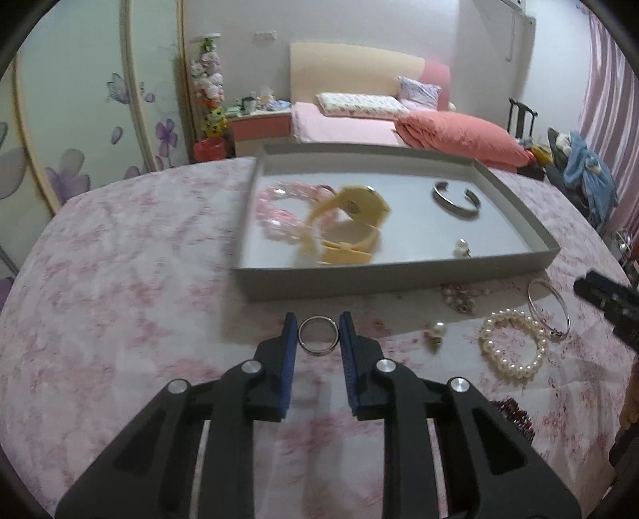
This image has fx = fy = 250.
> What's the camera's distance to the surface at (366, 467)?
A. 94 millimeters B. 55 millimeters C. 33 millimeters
A
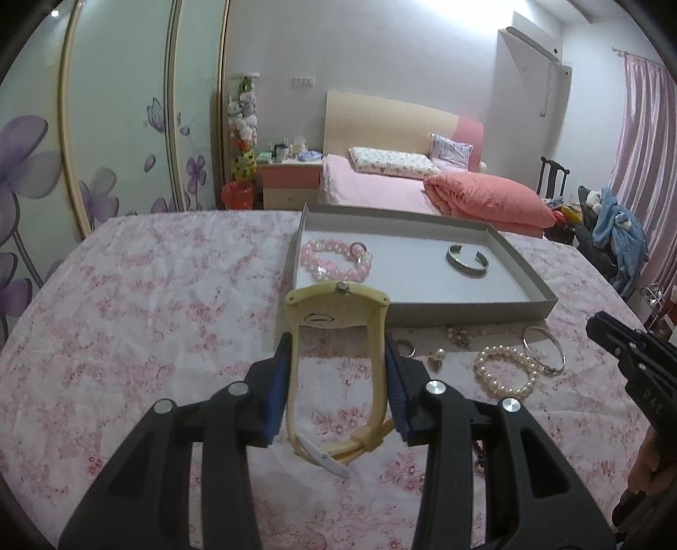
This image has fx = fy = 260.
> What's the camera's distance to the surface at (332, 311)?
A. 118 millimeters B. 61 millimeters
A
